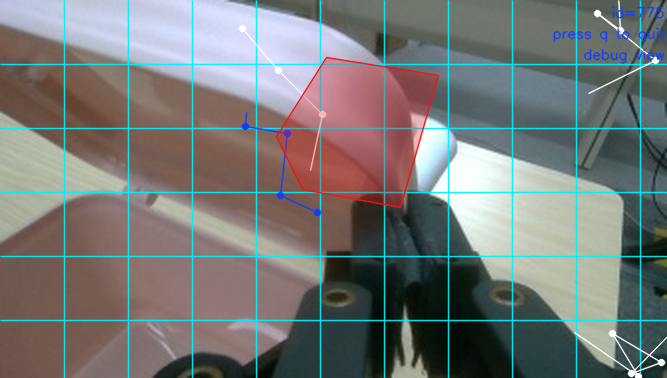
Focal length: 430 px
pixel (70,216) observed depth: 27.6 cm.
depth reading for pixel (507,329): 6.0 cm.
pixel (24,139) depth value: 53.0 cm.
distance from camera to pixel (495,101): 193.0 cm.
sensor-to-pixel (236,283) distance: 28.6 cm.
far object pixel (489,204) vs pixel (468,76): Pixel (468,76).
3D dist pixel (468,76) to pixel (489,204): 182.6 cm.
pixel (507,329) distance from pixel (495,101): 204.6 cm.
